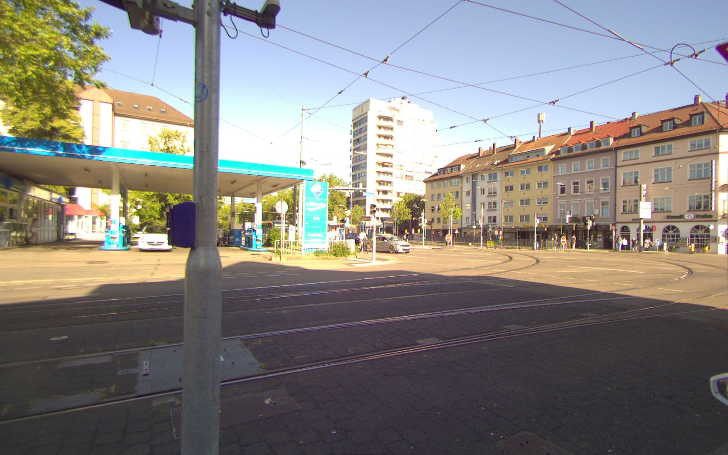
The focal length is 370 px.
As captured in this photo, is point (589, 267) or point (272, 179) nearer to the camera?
point (589, 267)

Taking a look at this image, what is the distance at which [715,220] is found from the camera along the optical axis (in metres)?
44.9

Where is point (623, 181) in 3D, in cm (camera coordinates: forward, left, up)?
(5402, -3708, 686)

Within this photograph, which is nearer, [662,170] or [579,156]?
[662,170]

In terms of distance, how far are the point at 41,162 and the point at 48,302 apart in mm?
19235

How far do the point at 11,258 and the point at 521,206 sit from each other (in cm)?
6860

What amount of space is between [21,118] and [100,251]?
3694 cm

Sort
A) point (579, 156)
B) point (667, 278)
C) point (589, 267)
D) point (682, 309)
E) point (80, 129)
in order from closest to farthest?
point (682, 309) < point (667, 278) < point (589, 267) < point (80, 129) < point (579, 156)

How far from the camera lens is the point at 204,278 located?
35.8 feet

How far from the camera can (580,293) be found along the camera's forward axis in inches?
338

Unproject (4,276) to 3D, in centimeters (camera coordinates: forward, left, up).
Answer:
(1125, 1091, -133)

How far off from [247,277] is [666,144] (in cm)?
5940

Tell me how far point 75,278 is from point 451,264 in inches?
513

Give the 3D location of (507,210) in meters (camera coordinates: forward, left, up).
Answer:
(70.95, -26.81, 3.65)

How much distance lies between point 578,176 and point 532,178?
8253 millimetres

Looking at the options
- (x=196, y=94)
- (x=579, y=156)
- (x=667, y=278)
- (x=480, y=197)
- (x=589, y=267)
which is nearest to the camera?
(x=196, y=94)

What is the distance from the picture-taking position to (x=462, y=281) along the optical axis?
1033 cm

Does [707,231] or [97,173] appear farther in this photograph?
[707,231]

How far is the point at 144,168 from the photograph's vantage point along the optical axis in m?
22.2

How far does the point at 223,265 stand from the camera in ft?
47.8

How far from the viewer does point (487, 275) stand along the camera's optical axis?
1187 cm

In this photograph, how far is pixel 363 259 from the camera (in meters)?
18.7

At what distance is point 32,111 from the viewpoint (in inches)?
614
